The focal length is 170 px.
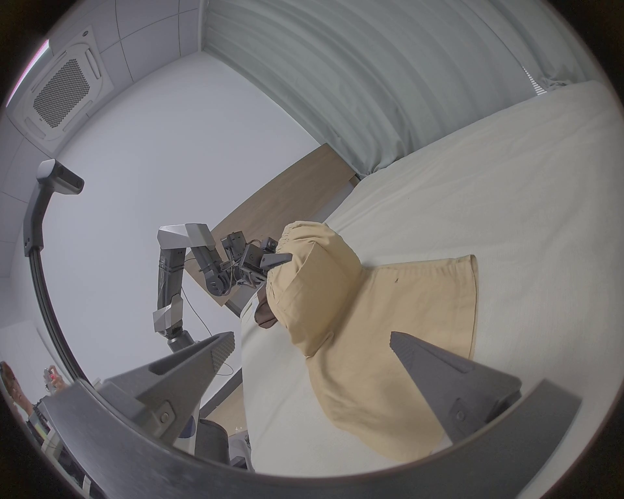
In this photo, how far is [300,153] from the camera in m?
1.308

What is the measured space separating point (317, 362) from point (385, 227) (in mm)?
395

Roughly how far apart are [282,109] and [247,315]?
171.4 centimetres

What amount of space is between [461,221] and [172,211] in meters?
1.421

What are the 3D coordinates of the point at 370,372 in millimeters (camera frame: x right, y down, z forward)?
(77, 158, 182)

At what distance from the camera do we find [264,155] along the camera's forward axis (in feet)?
3.921

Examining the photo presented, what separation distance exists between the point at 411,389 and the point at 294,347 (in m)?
0.274

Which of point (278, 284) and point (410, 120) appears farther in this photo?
point (410, 120)

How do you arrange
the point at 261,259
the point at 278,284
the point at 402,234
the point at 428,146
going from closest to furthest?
the point at 278,284 → the point at 261,259 → the point at 402,234 → the point at 428,146

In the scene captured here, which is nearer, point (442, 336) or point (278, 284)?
point (442, 336)

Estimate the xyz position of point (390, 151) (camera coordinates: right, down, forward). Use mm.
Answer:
(578, -718, 1053)

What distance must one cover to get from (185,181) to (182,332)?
103.2cm

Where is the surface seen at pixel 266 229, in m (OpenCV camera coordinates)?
(-0.302, -0.139, 1.113)

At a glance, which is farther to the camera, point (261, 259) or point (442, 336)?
point (261, 259)

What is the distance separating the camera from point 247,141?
3.773 feet

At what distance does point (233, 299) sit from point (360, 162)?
56.72 inches

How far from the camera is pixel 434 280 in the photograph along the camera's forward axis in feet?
0.678

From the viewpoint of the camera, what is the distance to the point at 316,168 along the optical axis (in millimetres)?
1292

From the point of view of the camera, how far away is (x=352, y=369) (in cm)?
20.4

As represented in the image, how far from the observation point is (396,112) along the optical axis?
32.85 inches

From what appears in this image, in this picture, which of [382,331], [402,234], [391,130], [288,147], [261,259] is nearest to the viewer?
[382,331]

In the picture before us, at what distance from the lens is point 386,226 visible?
0.473 metres

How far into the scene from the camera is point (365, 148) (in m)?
1.176
